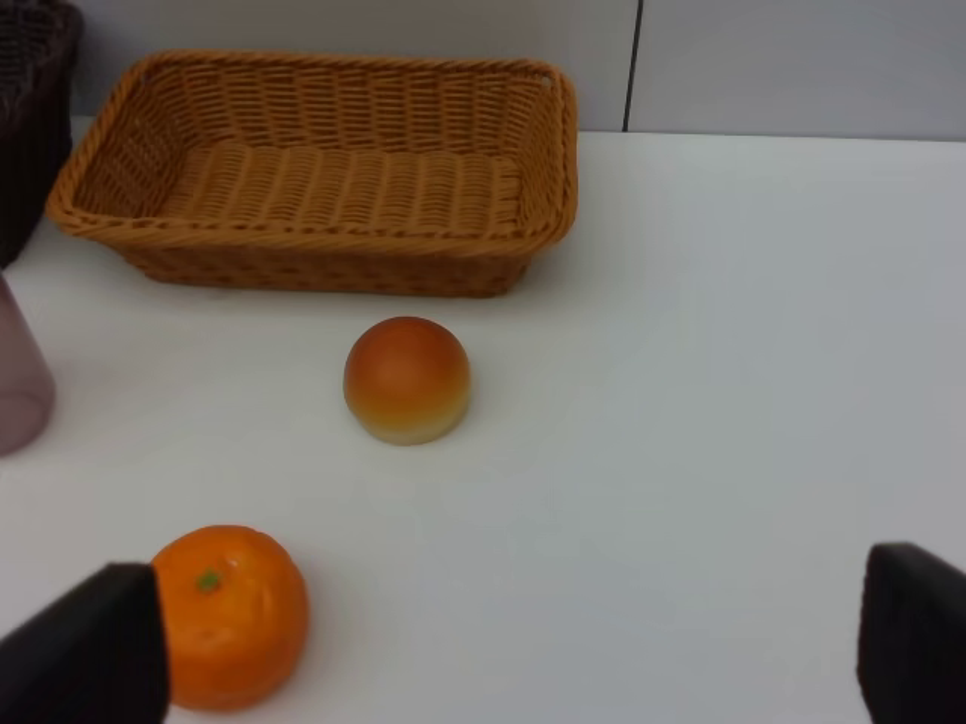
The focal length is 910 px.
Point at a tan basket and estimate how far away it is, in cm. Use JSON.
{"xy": [230, 169], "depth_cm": 59.7}
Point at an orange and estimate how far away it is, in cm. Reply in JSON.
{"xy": [233, 587], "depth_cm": 34.3}
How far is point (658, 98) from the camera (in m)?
0.618
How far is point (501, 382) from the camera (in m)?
0.484
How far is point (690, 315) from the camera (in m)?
0.517
